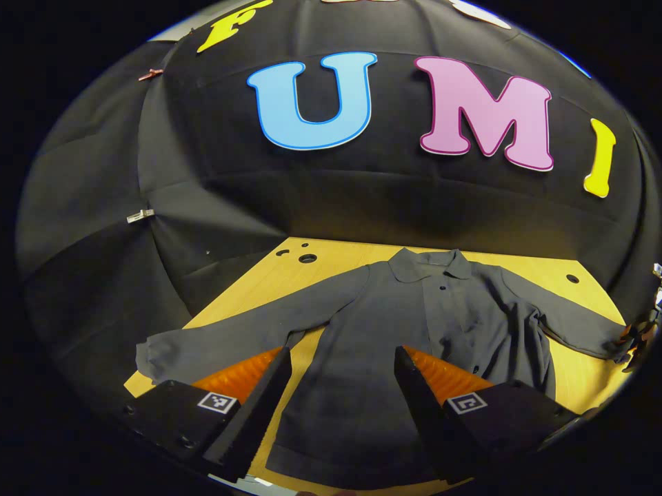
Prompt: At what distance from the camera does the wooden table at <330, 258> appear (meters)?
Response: 0.610

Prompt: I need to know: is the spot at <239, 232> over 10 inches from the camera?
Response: yes

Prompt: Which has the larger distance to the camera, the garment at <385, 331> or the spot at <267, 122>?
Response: spot at <267, 122>

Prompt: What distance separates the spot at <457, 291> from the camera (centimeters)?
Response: 42.2

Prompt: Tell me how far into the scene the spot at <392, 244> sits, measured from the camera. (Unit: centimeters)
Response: 64.6

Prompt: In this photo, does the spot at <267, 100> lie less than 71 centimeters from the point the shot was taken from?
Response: yes

